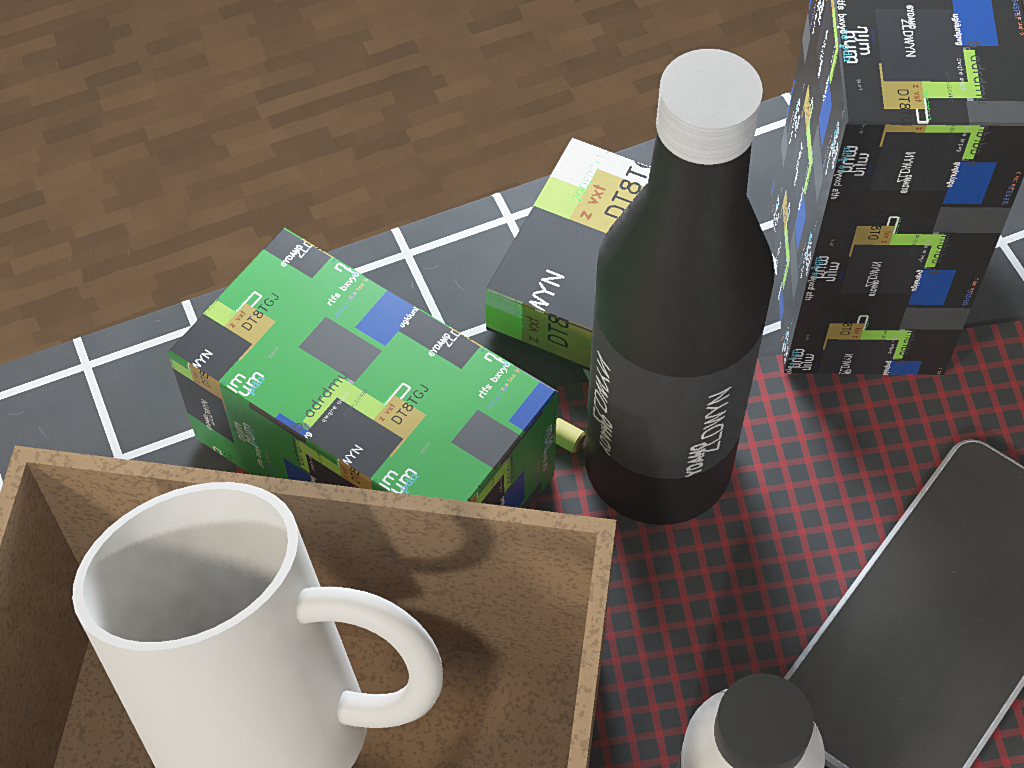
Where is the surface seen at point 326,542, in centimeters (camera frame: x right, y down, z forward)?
(-6.3, 5.4, 60.8)

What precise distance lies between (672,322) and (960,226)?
0.134 metres

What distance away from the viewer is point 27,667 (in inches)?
24.07

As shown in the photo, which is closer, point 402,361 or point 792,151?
point 402,361

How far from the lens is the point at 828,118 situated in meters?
0.635

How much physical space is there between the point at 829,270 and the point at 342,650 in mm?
249

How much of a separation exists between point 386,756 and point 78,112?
147.3 centimetres

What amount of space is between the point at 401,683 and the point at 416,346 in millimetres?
127

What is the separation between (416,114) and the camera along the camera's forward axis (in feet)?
6.521

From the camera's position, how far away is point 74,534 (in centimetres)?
63.2

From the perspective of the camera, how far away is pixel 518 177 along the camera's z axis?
1.943m

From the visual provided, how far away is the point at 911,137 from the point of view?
60.4 cm

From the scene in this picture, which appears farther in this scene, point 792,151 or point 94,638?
point 792,151

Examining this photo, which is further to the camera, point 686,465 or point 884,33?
point 686,465

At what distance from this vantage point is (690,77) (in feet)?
1.719

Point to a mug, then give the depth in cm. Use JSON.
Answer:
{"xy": [251, 662], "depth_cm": 50.0}

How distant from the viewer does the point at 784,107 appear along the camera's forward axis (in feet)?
2.677

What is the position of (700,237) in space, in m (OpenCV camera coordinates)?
(0.059, -0.046, 0.560)
